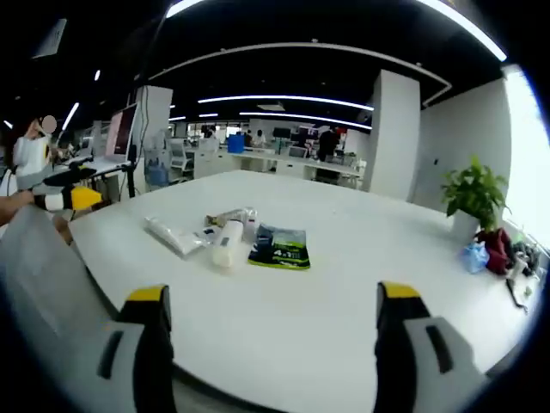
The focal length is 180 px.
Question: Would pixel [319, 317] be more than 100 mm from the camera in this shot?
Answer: yes

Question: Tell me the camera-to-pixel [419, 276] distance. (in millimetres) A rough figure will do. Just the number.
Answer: 276

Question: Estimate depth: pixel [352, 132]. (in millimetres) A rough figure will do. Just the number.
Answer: 5033

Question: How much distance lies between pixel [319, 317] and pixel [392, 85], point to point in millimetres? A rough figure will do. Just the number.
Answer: 3055

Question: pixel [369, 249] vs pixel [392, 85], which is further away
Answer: pixel [392, 85]

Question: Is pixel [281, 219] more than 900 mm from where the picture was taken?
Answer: no

